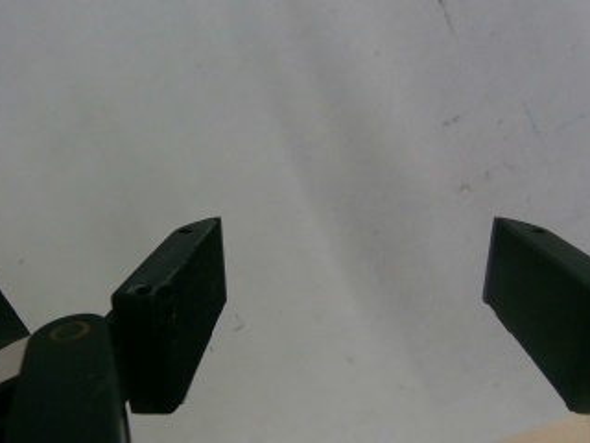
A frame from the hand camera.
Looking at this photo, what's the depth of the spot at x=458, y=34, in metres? It's about 0.148 metres away.
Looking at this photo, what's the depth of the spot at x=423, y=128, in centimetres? Depth: 15.7 centimetres.
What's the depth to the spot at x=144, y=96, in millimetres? About 172 millimetres.
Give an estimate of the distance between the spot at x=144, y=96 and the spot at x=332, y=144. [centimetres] Around 8.2 centimetres.
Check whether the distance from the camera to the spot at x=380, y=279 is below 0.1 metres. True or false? False
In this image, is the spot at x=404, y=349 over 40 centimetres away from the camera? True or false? False
